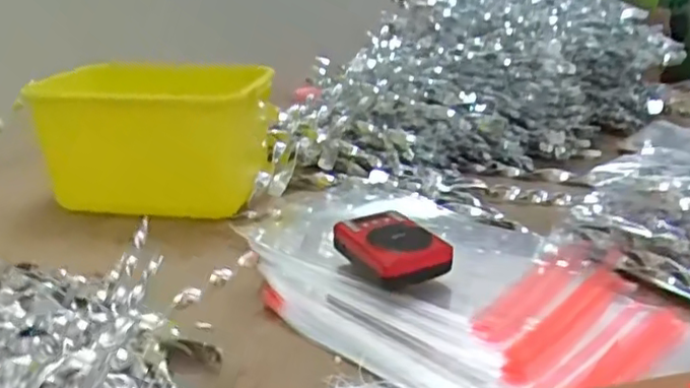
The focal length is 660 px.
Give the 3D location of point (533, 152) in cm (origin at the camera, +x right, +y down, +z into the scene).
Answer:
(34.0, -7.4, 118.7)

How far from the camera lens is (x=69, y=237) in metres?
0.937

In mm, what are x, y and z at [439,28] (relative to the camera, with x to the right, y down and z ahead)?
(181, -314, 1251)

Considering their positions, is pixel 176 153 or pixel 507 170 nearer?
pixel 176 153

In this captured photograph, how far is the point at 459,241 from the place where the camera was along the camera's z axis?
34.17 inches

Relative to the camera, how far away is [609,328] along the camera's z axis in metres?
0.624

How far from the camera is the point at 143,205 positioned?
995mm

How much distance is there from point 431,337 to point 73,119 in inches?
22.33

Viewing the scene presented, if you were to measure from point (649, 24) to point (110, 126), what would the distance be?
1.220 meters

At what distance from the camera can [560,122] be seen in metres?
1.241

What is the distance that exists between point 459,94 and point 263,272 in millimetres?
578

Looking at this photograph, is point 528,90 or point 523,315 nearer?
point 523,315

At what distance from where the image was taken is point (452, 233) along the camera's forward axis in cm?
87.1

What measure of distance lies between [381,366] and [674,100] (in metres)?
1.400

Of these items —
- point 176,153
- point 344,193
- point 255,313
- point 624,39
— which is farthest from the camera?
point 624,39

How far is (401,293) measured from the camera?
69.6 centimetres

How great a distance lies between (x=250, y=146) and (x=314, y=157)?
13.2cm

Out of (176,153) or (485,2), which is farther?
(485,2)

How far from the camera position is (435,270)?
70.5 cm

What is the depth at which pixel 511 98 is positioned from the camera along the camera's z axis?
3.919 feet

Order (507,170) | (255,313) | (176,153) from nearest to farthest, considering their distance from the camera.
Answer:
(255,313), (176,153), (507,170)

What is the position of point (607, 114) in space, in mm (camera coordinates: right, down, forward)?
(573, -174, 1435)

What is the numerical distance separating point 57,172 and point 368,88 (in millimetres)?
511
